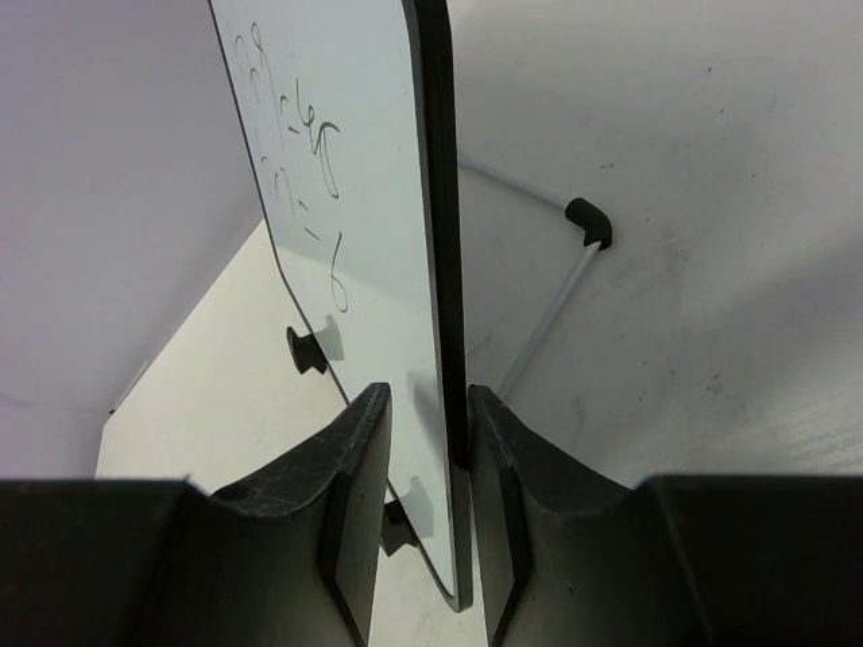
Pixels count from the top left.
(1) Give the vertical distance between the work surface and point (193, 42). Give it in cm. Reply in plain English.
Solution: It's 12.4 cm up.
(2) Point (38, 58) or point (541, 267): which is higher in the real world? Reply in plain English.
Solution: Point (38, 58) is higher.
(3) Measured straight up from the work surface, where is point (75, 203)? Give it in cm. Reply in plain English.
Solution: Its height is 15.7 cm.
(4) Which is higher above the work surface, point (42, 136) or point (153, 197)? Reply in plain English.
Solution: It's point (42, 136).
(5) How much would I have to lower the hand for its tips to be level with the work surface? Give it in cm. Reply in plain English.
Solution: I'd estimate 8.3 cm.
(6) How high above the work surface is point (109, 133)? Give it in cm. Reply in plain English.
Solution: It's 15.4 cm up.
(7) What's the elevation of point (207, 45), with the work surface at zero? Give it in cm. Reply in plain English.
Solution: Its height is 11.5 cm.
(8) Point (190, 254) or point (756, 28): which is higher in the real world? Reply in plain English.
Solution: Point (190, 254) is higher.
